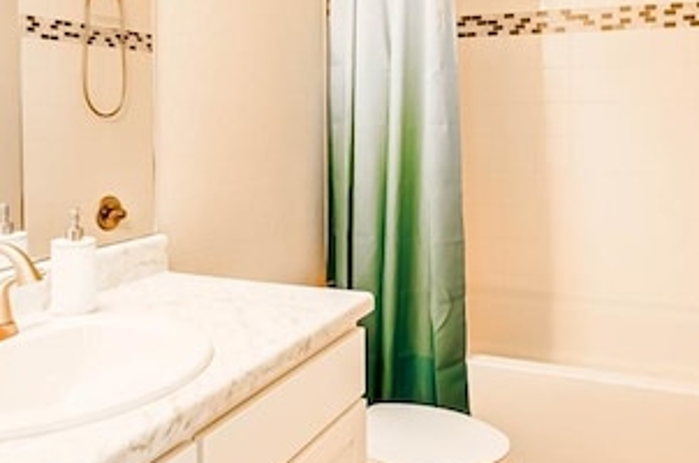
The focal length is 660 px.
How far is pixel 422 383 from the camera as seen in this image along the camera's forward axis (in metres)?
2.16

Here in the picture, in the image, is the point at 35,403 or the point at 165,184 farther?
the point at 165,184

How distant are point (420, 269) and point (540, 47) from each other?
1.11 metres

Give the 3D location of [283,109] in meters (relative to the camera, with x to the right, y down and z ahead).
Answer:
(-0.20, -0.38, 1.99)

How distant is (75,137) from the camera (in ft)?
4.52

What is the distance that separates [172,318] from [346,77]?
1.17 m

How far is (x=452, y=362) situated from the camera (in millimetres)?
2148

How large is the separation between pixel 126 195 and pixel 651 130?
6.34 feet

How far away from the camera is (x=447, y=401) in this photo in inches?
85.1

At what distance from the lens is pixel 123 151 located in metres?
1.47

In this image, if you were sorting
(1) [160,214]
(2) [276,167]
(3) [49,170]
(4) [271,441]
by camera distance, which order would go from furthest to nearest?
(2) [276,167] → (1) [160,214] → (3) [49,170] → (4) [271,441]

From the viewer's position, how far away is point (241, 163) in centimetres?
183

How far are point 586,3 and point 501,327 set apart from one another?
4.55 feet

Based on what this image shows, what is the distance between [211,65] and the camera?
1.69m

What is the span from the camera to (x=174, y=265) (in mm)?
1634

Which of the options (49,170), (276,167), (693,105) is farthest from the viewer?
(693,105)

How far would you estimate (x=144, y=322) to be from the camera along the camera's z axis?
1170 millimetres

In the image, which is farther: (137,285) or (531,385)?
(531,385)

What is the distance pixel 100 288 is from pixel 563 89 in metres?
1.92

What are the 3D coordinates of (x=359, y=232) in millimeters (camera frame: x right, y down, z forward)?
(39, -7, 2160)

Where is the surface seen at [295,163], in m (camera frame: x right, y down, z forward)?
(-0.17, -0.22, 2.07)

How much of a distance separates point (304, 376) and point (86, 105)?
0.74m

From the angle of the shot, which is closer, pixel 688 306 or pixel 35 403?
pixel 35 403
